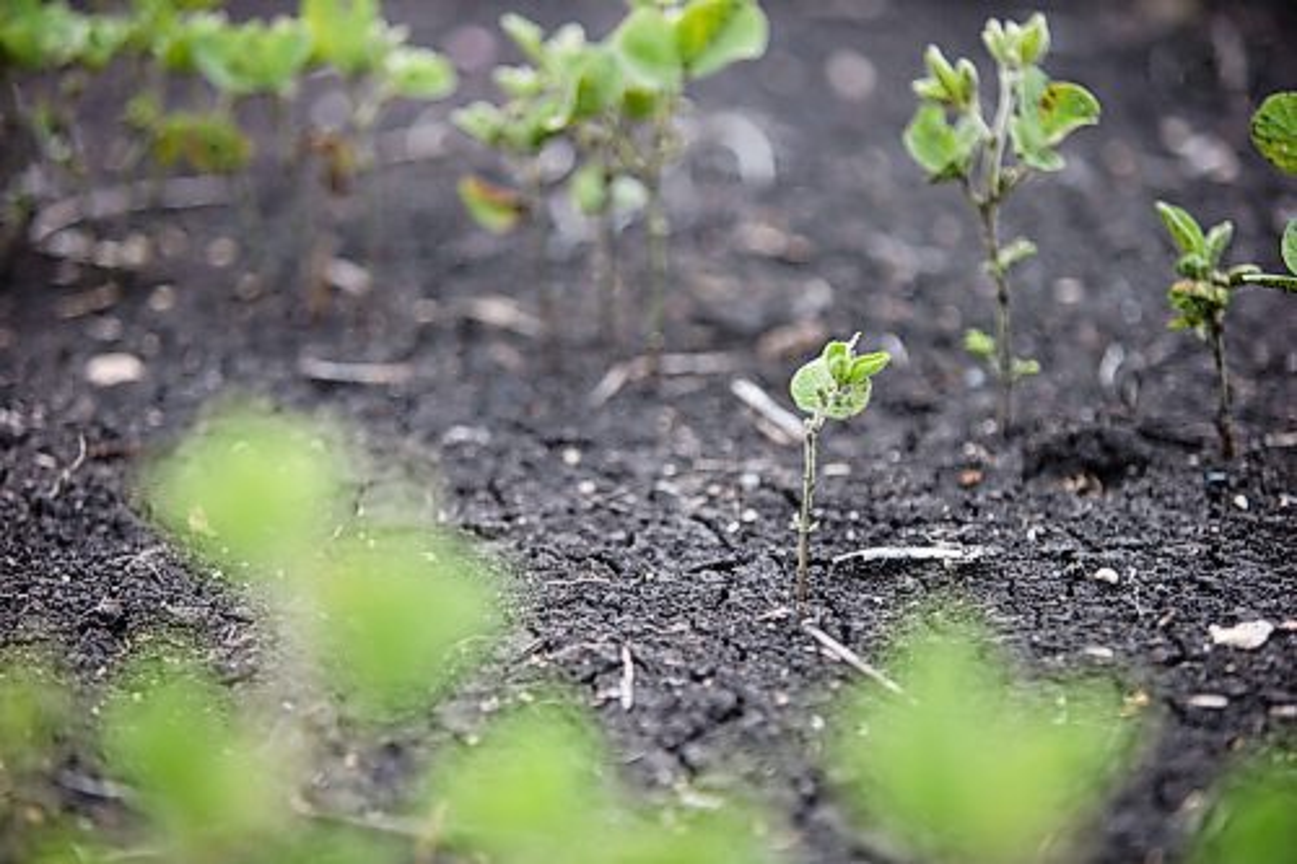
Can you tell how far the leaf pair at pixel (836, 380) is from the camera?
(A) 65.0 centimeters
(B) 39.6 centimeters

(A)

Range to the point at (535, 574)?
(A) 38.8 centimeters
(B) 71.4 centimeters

(B)

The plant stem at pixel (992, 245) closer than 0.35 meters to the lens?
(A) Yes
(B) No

(B)

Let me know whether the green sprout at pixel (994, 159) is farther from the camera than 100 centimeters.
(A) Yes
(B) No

(B)

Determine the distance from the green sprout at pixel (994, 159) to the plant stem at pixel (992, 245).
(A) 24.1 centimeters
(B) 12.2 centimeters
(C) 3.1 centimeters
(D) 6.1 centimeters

(C)

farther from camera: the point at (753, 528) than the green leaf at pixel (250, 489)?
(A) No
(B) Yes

(B)

